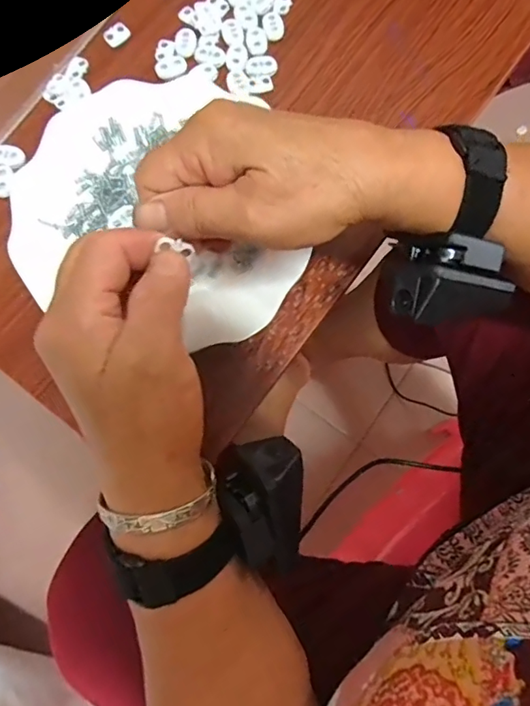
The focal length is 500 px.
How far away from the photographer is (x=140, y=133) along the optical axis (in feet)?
1.092

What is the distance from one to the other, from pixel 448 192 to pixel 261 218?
0.088 m

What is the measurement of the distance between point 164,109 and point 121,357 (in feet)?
0.707

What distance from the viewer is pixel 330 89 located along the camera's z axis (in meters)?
0.358

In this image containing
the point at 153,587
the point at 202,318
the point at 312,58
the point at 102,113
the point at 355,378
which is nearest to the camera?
the point at 153,587

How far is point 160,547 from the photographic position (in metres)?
0.215

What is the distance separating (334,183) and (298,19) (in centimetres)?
23.3

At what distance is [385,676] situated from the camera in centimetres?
23.5

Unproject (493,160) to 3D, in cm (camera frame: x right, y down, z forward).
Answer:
(10.4, -8.8, 23.1)

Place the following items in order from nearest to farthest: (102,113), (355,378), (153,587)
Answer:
1. (153,587)
2. (102,113)
3. (355,378)

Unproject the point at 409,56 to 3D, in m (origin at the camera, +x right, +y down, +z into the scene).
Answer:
(0.104, -0.214, 0.364)

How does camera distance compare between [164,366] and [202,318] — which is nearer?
[164,366]

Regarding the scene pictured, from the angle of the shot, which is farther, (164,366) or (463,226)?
(463,226)

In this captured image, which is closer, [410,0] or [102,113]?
[102,113]

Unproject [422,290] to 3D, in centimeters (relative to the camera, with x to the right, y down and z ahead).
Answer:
(7.3, -2.9, 23.3)

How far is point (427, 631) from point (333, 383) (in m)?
0.613

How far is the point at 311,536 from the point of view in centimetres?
79.9

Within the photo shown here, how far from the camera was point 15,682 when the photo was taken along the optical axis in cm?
57.1

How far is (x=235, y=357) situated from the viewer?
0.304 meters

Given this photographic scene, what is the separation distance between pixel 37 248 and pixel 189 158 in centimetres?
13.9

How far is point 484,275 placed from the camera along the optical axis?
9.64 inches

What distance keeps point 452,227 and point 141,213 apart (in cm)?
14.5

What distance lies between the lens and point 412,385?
2.754ft
